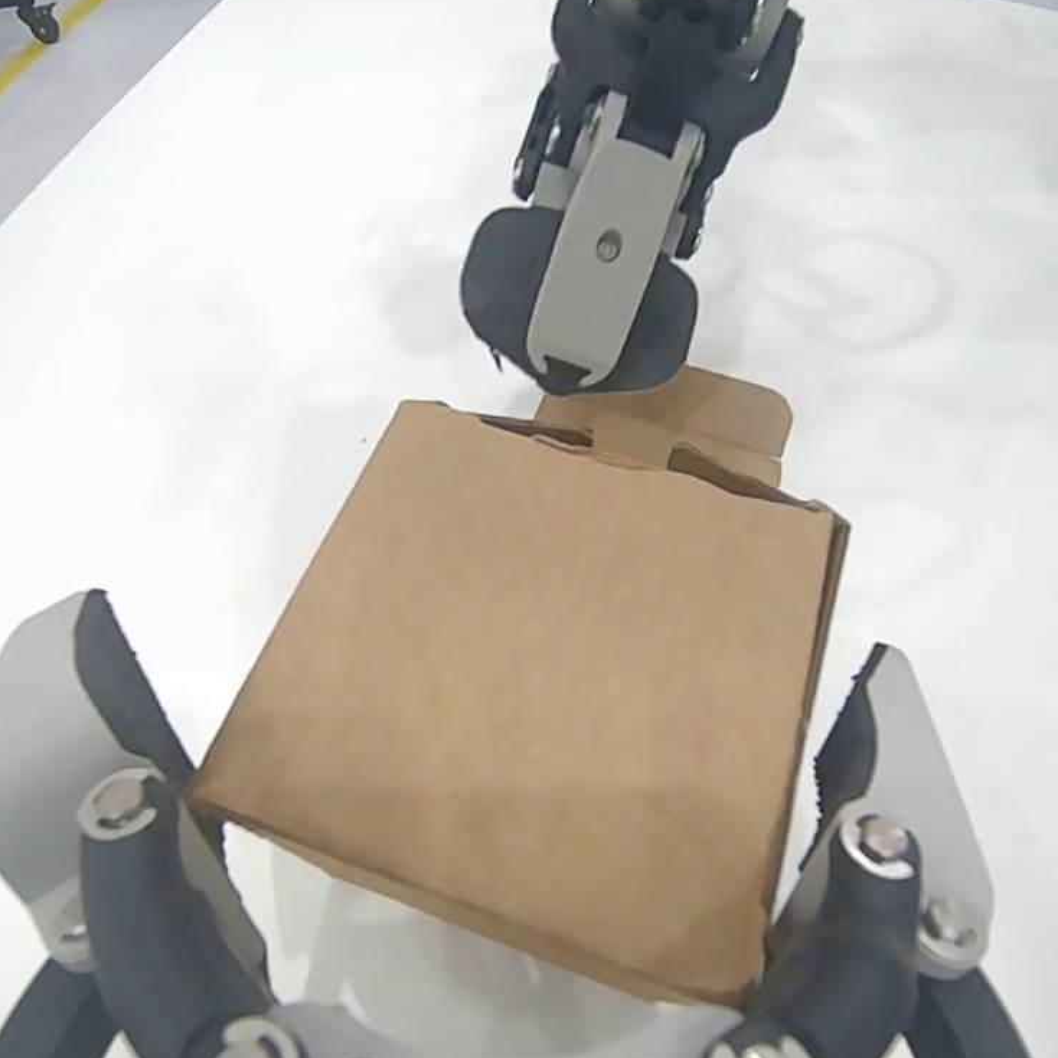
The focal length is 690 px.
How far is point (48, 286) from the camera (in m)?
0.274
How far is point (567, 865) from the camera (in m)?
0.086
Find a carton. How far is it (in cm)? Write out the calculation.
Pixel: (565, 707)
Edge pixels: (323, 542), (804, 735)
Size in pixels = √((804 − 323)² + (735 − 542)²) = 518 px
Real size ≈ 7.9 cm
Depth = focal length × real size ÷ size in pixels = 690 × 7.9 ÷ 518 = 10.5 cm
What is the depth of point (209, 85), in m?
0.343
